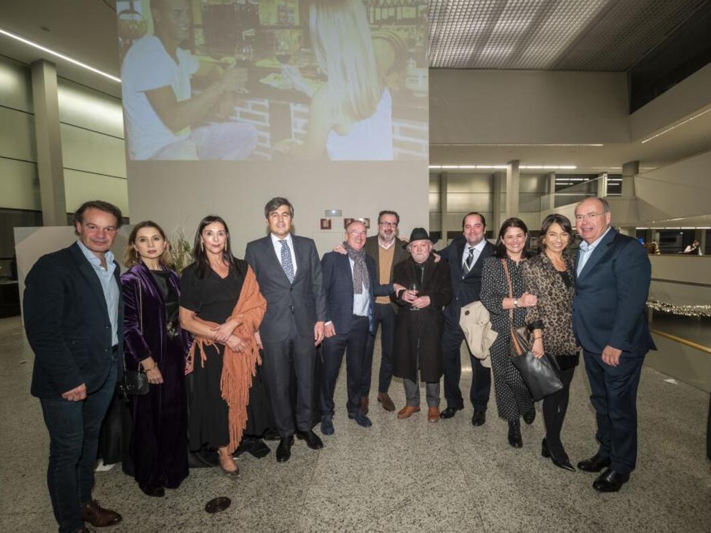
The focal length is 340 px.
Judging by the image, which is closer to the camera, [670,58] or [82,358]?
[82,358]

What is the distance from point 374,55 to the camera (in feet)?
17.7

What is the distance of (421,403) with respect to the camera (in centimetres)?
333

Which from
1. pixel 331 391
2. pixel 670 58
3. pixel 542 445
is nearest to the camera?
pixel 542 445

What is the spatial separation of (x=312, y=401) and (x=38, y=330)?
1.77 m

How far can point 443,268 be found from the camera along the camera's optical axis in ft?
9.41

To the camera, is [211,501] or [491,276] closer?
[211,501]

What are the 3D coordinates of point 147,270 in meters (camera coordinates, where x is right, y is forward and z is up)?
(-1.23, 2.06, -0.03)

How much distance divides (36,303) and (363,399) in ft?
7.75

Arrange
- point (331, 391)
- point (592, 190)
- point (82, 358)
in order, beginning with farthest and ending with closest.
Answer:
point (592, 190)
point (331, 391)
point (82, 358)

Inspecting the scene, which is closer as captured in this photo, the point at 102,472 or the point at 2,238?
the point at 102,472

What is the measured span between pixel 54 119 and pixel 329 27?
27.0 feet

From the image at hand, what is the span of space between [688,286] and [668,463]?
3.05m

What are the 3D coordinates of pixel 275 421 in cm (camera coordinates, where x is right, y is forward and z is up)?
(-59, 255, -116)

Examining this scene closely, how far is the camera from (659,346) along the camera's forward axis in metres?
4.18

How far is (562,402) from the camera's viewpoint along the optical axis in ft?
7.22

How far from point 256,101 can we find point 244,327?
448 centimetres

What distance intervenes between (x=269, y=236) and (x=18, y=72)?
11.1 metres

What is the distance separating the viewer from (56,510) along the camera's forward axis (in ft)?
5.38

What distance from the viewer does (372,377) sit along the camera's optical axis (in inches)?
165

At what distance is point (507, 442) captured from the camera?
2.56 meters

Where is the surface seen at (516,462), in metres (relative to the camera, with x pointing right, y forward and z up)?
(1.13, 2.32, -1.36)

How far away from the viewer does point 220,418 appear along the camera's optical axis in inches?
89.6
